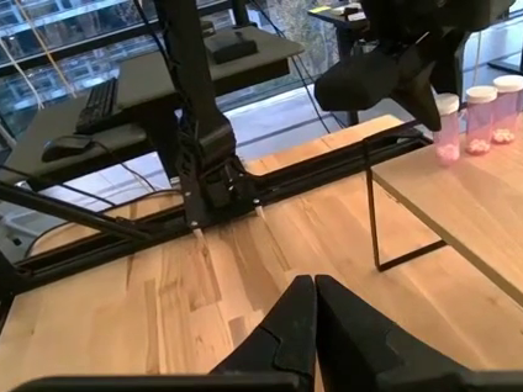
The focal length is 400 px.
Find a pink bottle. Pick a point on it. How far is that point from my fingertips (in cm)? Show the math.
Where the fingertips would meet: at (319, 290), depth ≈ 10.9 cm
Pink bottle: at (482, 94), depth ≈ 36.7 cm
Ahead = object depth - fingertip depth = 36.7 - 10.9 = 25.8 cm
Right of the fingertips ≈ 17.6 cm
Down from the fingertips ≈ -13.6 cm
Total distance = √(ahead² + right² + down²) = √(25.8² + 17.6² + (-13.6)²) = 34.1 cm
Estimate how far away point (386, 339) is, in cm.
6.9
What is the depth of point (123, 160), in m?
0.930
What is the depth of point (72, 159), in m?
0.889
